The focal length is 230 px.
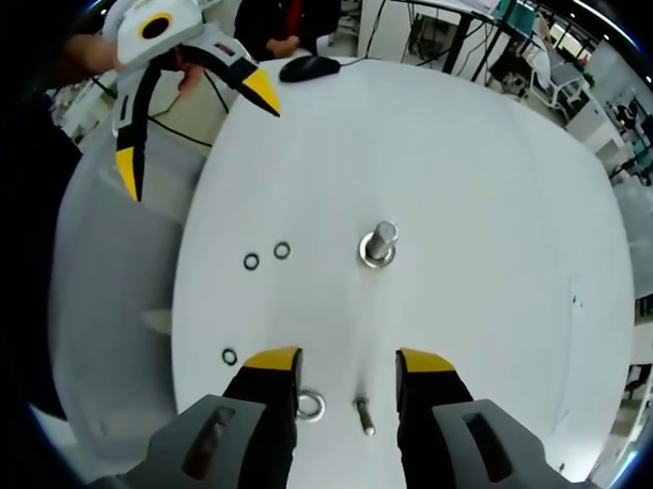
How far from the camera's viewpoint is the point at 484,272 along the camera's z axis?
21.1 centimetres

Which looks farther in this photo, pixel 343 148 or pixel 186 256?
pixel 343 148

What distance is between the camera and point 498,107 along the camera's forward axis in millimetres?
304

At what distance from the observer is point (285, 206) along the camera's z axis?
244 mm

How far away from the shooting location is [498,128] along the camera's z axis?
282 mm

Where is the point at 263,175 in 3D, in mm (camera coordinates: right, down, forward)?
(-76, -83, 258)

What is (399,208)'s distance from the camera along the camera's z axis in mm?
237

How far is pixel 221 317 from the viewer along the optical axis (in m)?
0.210

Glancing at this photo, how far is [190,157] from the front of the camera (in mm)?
263

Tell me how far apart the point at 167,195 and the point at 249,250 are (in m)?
0.146

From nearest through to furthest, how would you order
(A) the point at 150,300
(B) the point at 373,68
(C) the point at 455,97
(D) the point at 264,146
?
(A) the point at 150,300 < (D) the point at 264,146 < (C) the point at 455,97 < (B) the point at 373,68

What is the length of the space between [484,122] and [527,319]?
12.96 inches

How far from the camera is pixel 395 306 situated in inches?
8.13

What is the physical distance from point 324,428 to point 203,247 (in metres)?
0.235

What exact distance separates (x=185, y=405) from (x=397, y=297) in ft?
0.907

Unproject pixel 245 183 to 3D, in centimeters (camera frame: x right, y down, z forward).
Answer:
(-9.9, -7.5, 25.7)

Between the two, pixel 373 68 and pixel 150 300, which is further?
pixel 373 68

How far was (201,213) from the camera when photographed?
0.248m

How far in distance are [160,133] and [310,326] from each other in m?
0.298

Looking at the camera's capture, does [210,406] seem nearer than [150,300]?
Yes

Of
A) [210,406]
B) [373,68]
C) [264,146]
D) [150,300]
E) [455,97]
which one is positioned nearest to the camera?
[210,406]

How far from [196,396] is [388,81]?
1.775 ft

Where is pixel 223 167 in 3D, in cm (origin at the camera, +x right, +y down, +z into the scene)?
(-13.7, -10.3, 26.7)
